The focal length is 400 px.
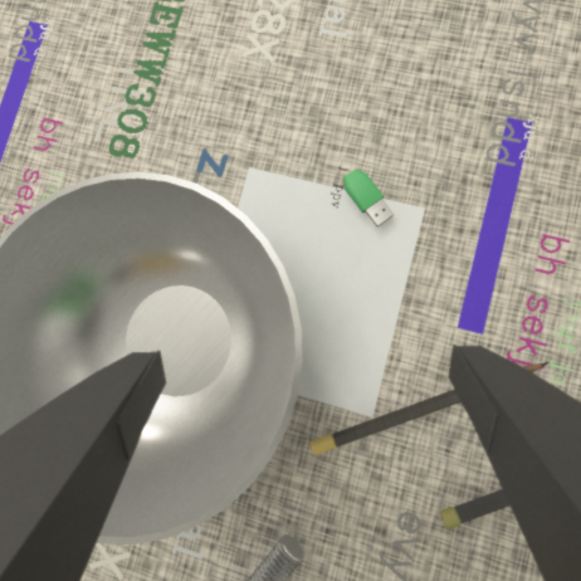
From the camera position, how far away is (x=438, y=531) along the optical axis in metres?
0.224

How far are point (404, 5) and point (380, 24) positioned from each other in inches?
0.76

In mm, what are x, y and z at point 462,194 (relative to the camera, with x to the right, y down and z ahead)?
(103, -58, 232)

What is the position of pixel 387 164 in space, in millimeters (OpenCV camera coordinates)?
(60, -78, 239)

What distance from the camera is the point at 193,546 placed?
0.799 feet

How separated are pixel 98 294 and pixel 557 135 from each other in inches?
11.44

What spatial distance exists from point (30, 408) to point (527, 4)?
1.218ft

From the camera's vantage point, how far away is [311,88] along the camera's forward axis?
0.816 ft

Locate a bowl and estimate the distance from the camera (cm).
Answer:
(140, 294), 25.2 cm

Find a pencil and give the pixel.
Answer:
(391, 419)

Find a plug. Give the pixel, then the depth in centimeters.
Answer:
(367, 196), 23.2 centimeters

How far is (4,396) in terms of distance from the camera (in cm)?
21.5

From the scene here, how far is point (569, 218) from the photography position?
22.2cm

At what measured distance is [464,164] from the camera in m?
0.232

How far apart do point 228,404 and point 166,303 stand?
0.072m

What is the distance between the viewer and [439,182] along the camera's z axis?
0.767 feet

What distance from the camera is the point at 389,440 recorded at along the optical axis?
230 millimetres
